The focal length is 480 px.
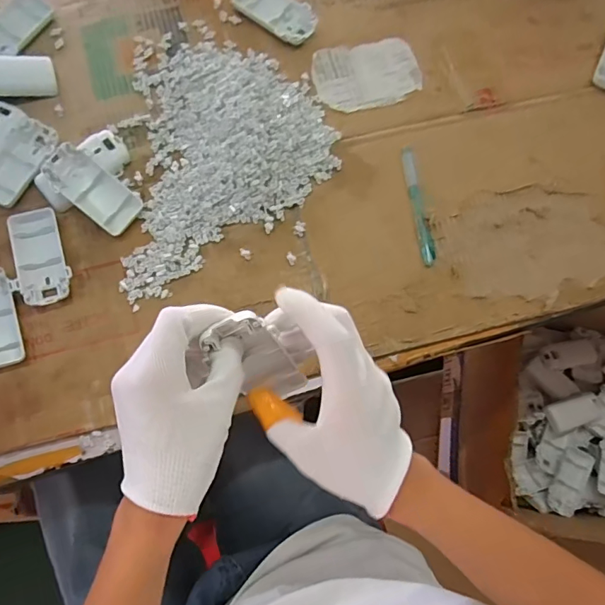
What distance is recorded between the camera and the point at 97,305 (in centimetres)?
45.1

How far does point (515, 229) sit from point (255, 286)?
273mm

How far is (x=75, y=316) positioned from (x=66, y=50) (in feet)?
0.990

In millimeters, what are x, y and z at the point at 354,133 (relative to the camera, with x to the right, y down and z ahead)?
(52, -174, 531)

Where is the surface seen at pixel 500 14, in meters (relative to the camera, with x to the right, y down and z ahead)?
(0.219, -0.319, 0.598)

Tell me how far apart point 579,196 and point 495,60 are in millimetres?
180

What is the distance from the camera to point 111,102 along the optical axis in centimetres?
51.7

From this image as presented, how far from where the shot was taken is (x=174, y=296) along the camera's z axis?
462 mm

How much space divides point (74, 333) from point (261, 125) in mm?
273

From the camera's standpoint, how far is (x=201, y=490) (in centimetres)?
28.3

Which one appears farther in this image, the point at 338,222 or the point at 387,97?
the point at 387,97

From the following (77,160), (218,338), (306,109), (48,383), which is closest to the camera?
(218,338)

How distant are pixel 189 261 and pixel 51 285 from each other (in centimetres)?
13.6

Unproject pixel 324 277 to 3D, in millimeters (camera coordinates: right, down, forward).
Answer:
(20, -23, 479)

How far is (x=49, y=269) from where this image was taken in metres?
0.450

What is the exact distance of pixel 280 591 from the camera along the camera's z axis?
416 mm

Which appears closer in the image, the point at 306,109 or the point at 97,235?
the point at 97,235

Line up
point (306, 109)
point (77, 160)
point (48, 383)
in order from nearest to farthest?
point (48, 383) → point (77, 160) → point (306, 109)

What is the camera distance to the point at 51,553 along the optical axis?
1.543ft

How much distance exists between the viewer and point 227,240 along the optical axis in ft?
1.578

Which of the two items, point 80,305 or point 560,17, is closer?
point 80,305

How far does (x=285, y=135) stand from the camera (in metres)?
0.497

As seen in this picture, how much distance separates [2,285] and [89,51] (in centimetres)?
28.0
